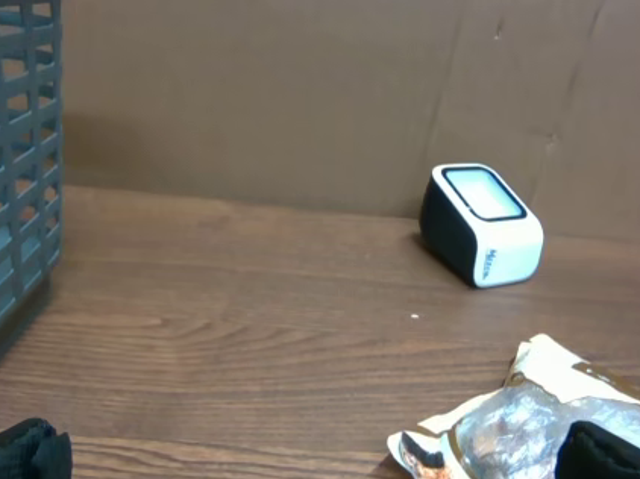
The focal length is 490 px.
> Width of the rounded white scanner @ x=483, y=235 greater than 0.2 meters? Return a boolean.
False
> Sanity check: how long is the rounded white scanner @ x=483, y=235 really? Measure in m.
Approximately 0.143 meters.
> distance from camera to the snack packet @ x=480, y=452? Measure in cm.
Approximately 28.4 centimeters.
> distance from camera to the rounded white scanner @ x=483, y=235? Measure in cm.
Approximately 46.9 centimeters.
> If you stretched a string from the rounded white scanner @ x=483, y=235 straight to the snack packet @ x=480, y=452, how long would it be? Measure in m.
Approximately 0.243 meters.
